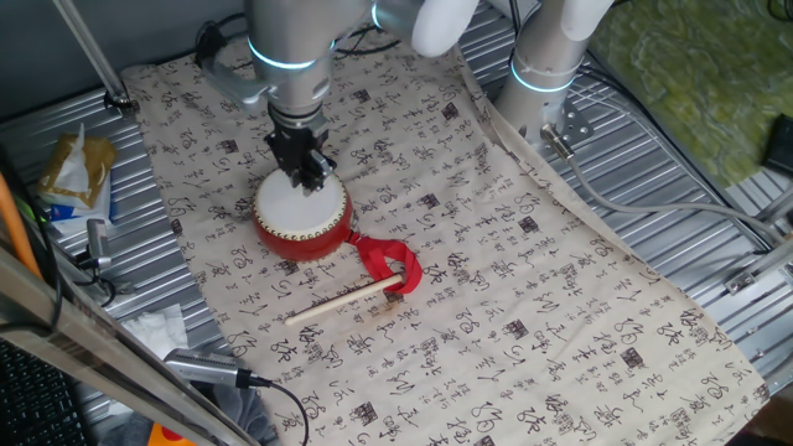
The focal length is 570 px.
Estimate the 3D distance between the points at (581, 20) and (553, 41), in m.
0.065
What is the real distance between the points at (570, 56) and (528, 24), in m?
0.093
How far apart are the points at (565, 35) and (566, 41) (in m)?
0.016
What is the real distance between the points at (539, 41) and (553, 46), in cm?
2.6
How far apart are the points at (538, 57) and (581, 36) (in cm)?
8.2
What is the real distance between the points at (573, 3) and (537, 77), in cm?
18.9
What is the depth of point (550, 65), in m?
1.020
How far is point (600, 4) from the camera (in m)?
0.907
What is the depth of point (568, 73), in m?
1.048
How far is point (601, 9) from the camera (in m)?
0.923
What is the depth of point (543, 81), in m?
1.058
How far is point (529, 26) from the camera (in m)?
1.003
